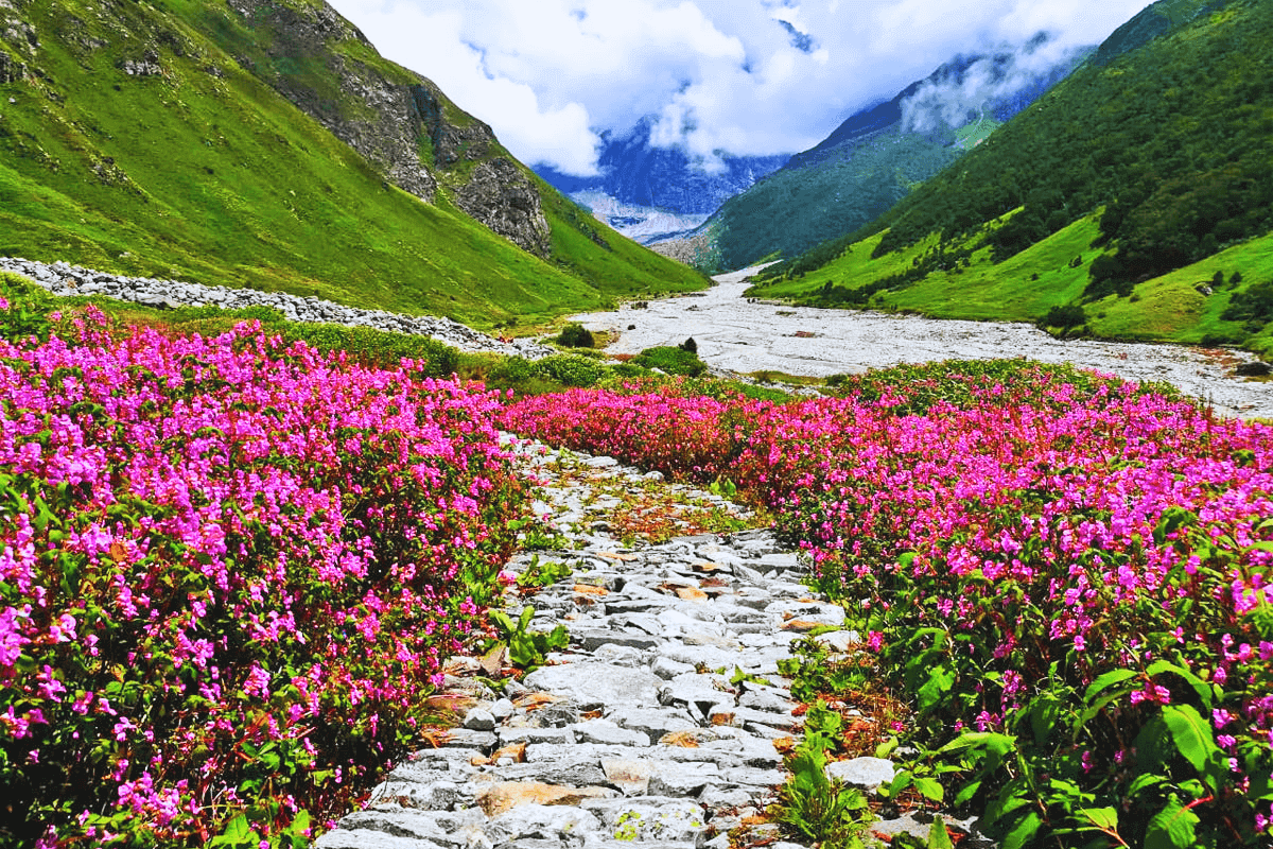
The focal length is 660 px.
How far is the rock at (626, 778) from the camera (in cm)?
480.5
